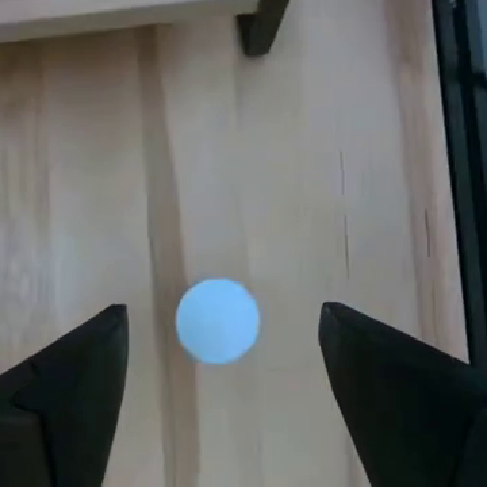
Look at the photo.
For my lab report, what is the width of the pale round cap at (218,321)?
2.6 cm
